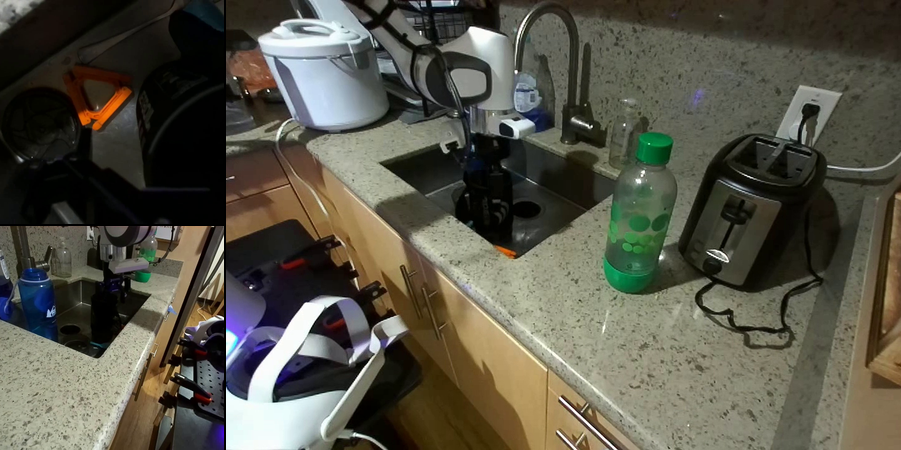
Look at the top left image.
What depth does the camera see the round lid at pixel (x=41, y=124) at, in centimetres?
About 30.8 cm.
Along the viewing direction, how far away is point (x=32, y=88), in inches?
About 11.9 in.
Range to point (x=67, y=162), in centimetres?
About 11.4 cm.
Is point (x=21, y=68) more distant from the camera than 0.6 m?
No.
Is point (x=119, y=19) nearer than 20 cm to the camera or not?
No.
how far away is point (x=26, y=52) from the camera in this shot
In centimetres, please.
About 20.0 cm.
